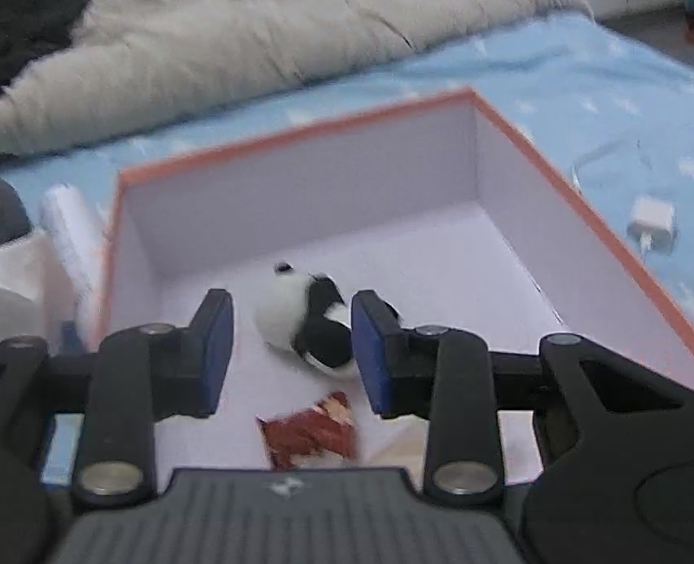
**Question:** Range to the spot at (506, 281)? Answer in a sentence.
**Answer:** From the viewpoint of this photo, the spot at (506, 281) is 48.1 centimetres away.

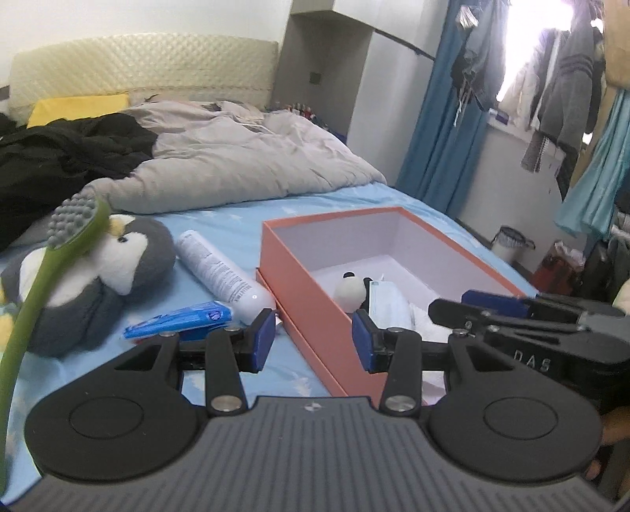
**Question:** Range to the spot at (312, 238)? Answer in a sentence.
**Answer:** From the viewpoint of this photo, the spot at (312, 238) is 50.5 centimetres away.

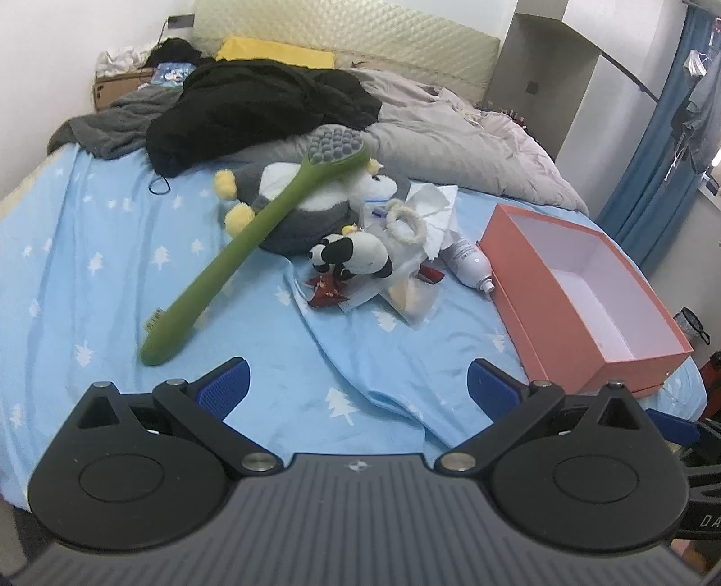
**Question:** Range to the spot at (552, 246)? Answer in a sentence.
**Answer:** From the viewpoint of this photo, the spot at (552, 246) is 61.2 centimetres away.

